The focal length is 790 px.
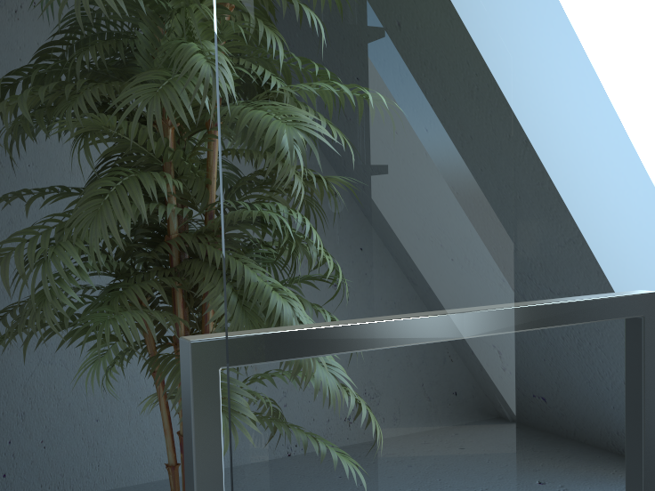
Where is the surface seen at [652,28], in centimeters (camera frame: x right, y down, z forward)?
(34, -23, 86)

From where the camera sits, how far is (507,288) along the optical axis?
2.51ft

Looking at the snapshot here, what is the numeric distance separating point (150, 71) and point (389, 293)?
0.93m

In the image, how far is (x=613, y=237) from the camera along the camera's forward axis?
0.83m

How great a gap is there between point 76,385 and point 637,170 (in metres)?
2.32

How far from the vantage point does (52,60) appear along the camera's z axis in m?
1.73

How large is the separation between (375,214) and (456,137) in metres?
0.11

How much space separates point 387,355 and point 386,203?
0.44 feet

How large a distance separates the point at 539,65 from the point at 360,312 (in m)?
0.31

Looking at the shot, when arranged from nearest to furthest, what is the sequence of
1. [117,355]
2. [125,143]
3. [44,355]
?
[125,143], [117,355], [44,355]

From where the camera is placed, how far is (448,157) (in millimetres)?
726

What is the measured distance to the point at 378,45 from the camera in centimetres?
69

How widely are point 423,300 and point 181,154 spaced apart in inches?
43.1

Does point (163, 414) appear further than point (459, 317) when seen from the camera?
Yes

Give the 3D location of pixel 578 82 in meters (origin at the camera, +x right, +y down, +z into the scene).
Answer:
(0.25, -0.16, 0.80)

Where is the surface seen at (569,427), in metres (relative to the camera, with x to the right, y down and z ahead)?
(0.25, 0.19, 0.81)

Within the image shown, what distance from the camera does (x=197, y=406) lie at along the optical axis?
722 millimetres

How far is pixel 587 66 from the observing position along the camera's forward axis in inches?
31.9

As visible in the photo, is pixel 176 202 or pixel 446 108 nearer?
pixel 446 108

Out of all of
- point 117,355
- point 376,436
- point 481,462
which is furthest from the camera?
point 117,355

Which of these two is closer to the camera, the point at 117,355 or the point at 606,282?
the point at 606,282

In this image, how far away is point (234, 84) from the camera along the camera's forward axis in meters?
0.62

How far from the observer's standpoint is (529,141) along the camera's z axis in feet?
2.54
